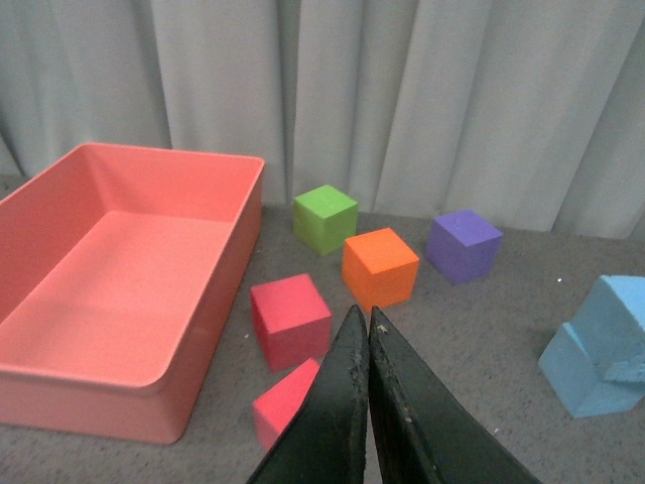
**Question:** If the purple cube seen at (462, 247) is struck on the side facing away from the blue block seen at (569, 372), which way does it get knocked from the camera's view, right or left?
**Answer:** right

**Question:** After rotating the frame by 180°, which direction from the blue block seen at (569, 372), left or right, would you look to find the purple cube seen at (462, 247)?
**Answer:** right

